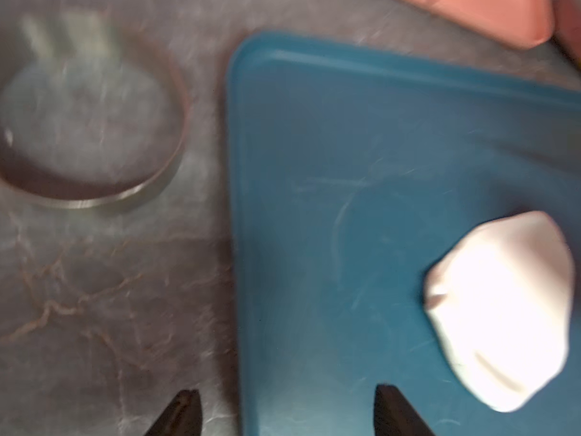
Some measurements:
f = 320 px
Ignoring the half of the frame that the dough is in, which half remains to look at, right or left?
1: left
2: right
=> 1
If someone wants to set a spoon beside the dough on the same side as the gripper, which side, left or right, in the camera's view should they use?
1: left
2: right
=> 1
